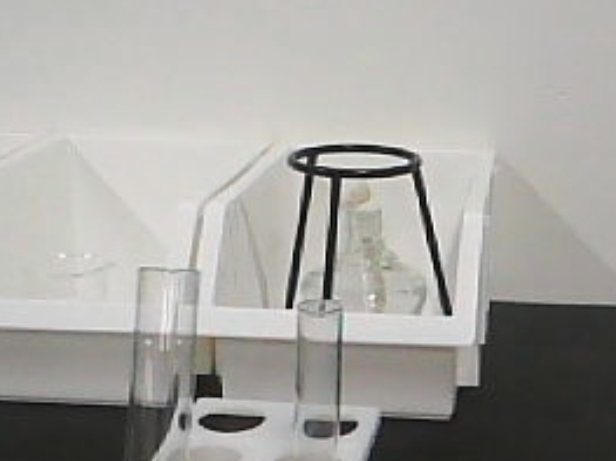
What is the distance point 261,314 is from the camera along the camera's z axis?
2.065ft

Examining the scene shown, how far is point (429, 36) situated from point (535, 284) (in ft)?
0.642

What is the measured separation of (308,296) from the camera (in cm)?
72.1

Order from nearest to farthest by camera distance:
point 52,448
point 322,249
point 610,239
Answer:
point 52,448 < point 322,249 < point 610,239

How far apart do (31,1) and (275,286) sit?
266mm

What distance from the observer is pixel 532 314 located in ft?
2.678

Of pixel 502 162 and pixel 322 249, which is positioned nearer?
pixel 322 249

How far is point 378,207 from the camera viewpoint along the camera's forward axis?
0.709 metres

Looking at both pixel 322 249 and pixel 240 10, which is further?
pixel 240 10

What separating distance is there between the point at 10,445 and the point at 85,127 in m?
0.297

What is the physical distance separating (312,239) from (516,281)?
6.63 inches

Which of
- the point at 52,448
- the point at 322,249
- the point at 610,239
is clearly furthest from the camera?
the point at 610,239

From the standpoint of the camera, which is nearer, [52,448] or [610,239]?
[52,448]

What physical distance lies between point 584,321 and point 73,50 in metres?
0.406

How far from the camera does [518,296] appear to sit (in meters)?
0.841

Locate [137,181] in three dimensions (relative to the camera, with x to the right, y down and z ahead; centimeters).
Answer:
(-12.0, -3.5, 85.6)

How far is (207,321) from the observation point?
629 millimetres

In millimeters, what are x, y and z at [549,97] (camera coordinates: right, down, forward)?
(168, -94, 799)

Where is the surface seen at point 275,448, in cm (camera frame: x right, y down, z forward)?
(-1.1, 7.5, 40.2)

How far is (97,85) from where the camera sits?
0.857 meters

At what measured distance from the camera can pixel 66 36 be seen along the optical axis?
0.851 m

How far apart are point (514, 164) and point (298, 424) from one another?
0.450m

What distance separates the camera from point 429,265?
0.747 metres
